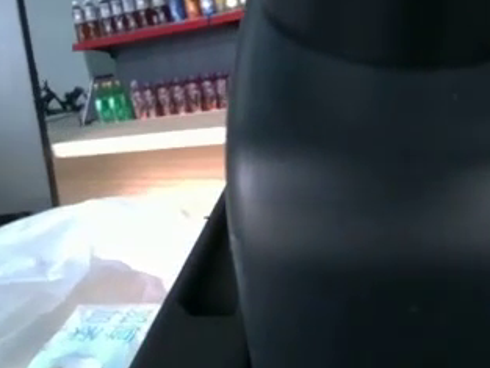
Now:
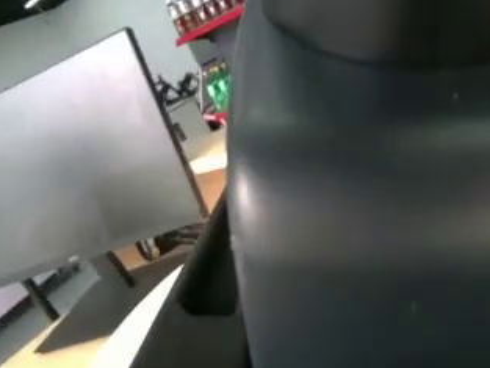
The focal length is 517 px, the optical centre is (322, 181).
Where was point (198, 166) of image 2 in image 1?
[61, 150]
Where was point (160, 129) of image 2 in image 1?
[27, 101]
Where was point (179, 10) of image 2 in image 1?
[84, 15]
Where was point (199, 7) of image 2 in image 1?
[107, 18]
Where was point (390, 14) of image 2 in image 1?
on the gripper
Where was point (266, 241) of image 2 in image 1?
on the gripper
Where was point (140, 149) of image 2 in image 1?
out of view
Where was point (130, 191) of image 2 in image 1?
out of view
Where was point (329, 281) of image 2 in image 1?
on the gripper
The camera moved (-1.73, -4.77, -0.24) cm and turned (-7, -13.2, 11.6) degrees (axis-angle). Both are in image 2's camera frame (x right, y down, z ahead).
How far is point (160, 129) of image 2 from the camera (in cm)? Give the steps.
Match in image 1: (27, 101)
Lens distortion: small
With the camera's turn undone = (27, 101) rotated by (7, 13.2, -11.6) degrees = (149, 92)
Disparity in y = 92 - 129 = -37 px
Pixels from centre = 92 - 181 = -89 px
Depth = (focal length × move down - pixels from centre × move ahead) / disparity = (517 × (-4.77) - (-89) × (-0.24)) / (-37) = (-2466.09 - 21.36) / (-37) = -2487.45 / (-37) = 67.2 cm
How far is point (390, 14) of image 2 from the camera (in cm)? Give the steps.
Match in image 1: it moves with the camera, so can't triangulate
Depth by eye ≈ 4.9 cm
